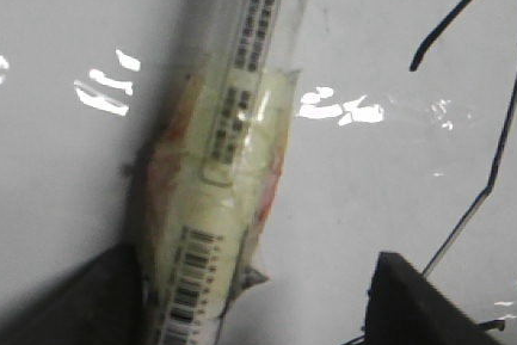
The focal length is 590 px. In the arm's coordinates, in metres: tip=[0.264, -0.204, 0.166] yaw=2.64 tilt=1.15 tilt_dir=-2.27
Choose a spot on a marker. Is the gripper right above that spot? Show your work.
Marker: at (245, 100)
Going straight down, the gripper lands at: (254, 291)
Gap right in the picture ≈ -0.016 m
Gap up in the picture ≈ 0.020 m
Picture right, in the arm's axes = (cos(yaw), sin(yaw)) = (cos(2.64), sin(2.64)) = (-0.877, 0.481)
Picture up, in the arm's axes = (-sin(yaw), cos(yaw)) = (-0.481, -0.877)
Move = gap right · picture right + gap up · picture up = -0.016 · (-0.877, 0.481) + 0.020 · (-0.481, -0.877) = (0.004, -0.025) m
New position = tip + move = (0.264, -0.204) + (0.004, -0.025) = (0.268, -0.229) m
Length of the move = √(0.004² + (-0.025)²) = 0.025 m
Lined up (within 0.02 m)? 0.025 ≥ 0.02, so no
